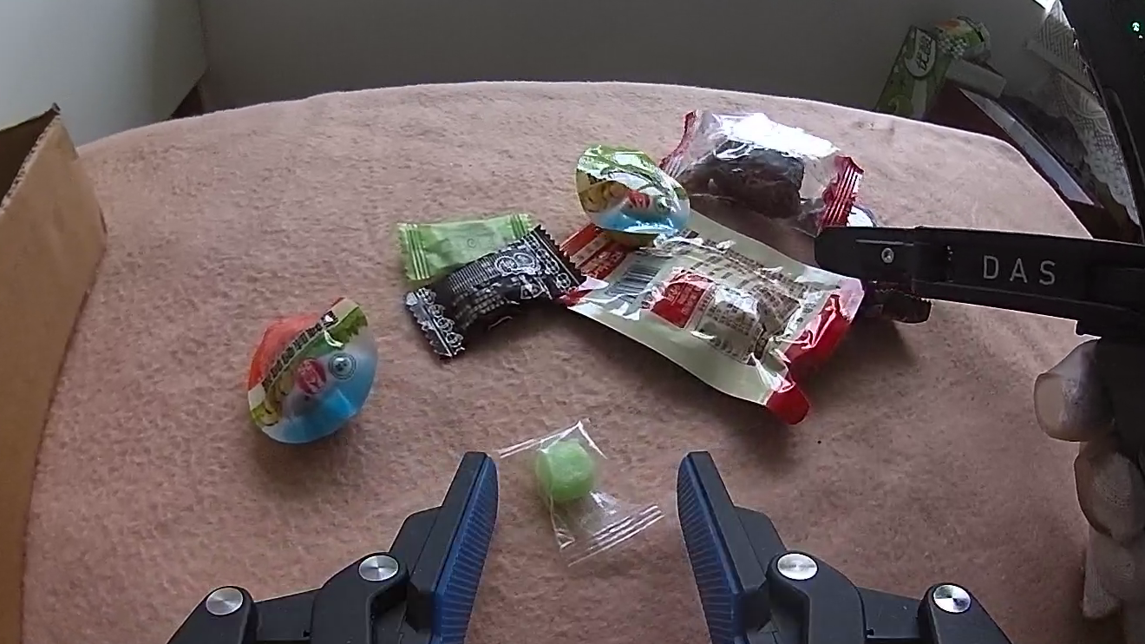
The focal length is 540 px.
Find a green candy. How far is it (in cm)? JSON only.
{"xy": [565, 470], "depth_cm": 12.3}
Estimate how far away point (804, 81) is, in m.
0.786
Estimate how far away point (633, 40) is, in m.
0.684
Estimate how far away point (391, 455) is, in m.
0.130
